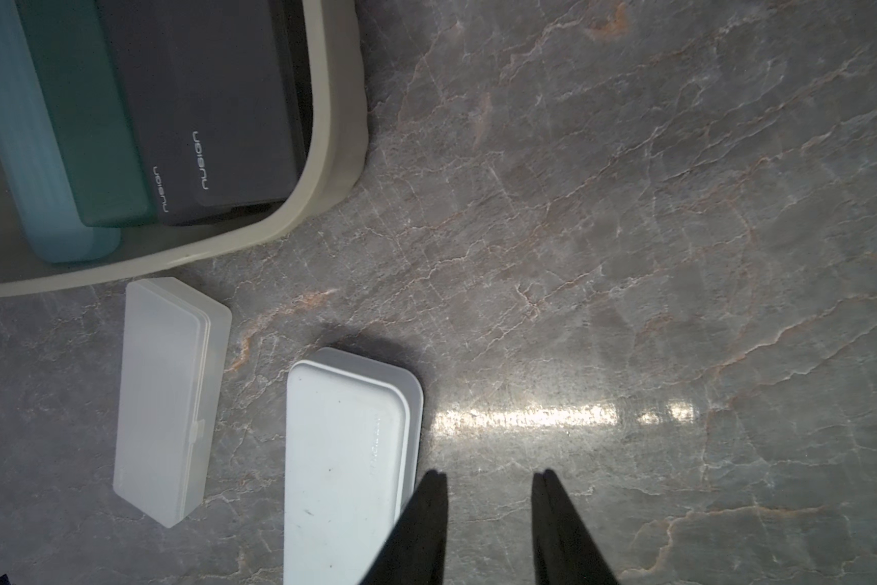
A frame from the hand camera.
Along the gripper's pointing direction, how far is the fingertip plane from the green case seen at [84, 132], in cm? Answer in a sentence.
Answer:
Counting only the direction the gripper points, the green case seen at [84, 132] is ahead of the jaw tips by 18 centimetres.
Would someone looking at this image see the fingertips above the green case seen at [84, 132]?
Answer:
No.
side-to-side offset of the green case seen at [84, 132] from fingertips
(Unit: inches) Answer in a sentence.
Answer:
Lining my fingers up with the green case seen at [84, 132] takes a sideways move of 10 inches to the left.
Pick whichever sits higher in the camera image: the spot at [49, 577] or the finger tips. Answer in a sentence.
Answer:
The finger tips are higher in the camera image.
